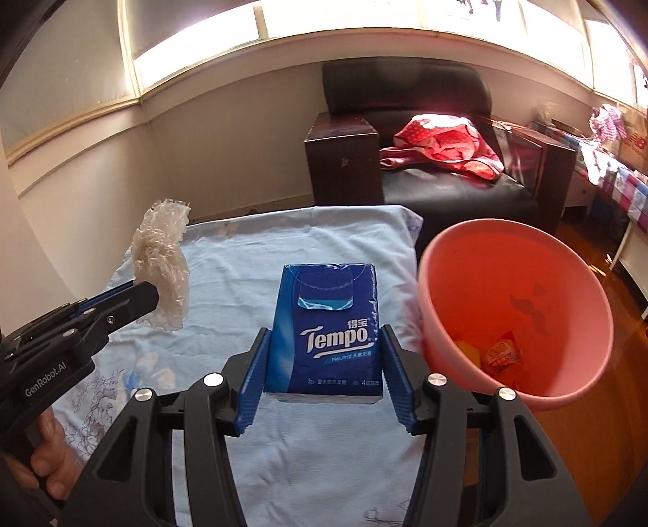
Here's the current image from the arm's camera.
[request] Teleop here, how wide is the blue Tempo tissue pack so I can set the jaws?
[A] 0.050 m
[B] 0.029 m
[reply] A
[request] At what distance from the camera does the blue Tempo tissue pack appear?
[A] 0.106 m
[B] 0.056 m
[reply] A
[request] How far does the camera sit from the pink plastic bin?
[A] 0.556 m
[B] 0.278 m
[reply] B
